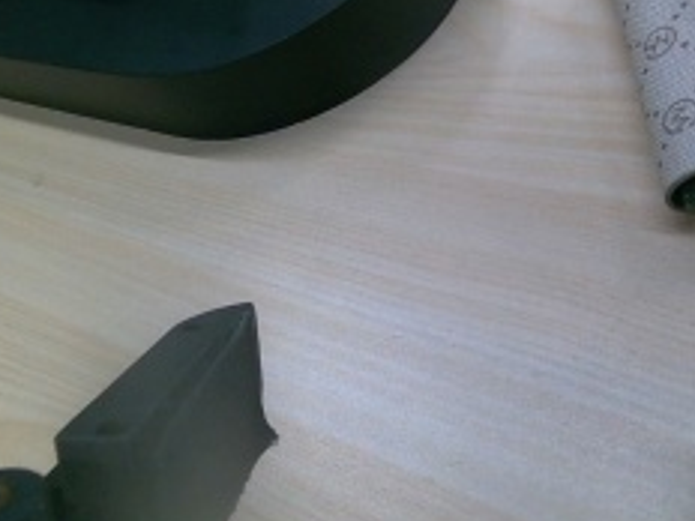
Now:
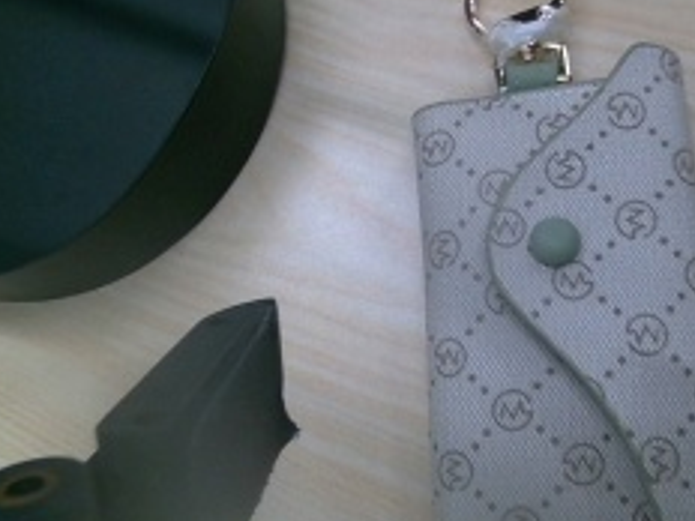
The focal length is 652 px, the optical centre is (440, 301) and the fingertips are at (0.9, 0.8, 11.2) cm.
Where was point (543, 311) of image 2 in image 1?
out of view
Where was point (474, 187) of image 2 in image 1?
out of view
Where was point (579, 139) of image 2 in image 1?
out of view
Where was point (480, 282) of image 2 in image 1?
out of view
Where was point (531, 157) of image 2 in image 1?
out of view
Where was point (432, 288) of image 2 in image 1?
[634, 10]
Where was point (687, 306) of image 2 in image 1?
out of view
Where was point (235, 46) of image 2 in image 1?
out of view
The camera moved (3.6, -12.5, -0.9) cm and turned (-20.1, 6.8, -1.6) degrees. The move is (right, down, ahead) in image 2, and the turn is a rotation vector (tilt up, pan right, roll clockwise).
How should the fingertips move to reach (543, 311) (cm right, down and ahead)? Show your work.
Same point in image 1: out of view, so can't triangulate
Depth by eye ≈ 13.0 cm
Right of the camera = (x - centre x) · depth / focal length = (543 - 440) · 13.0 / 652 = 2.1 cm
Down from the camera = (y - centre y) · depth / focal length = (311 - 301) · 13.0 / 652 = 0.2 cm
Offset = (right, down, depth) - fingertips = (2.1, 0.2, 13.0) - (0.9, 0.8, 11.2) = (1.2, -0.6, 1.8) cm
Would closing now pinch that exact spot? no
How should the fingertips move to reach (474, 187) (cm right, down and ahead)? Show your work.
Same point in image 1: out of view, so can't triangulate
Depth by eye ≈ 14.3 cm
Right of the camera = (x - centre x) · depth / focal length = (474 - 440) · 14.3 / 652 = 0.7 cm
Down from the camera = (y - centre y) · depth / focal length = (187 - 301) · 14.3 / 652 = -2.5 cm
Offset = (right, down, depth) - fingertips = (0.7, -2.5, 14.3) - (0.9, 0.8, 11.2) = (-0.2, -3.3, 3.1) cm
Would closing now pinch that exact spot? no
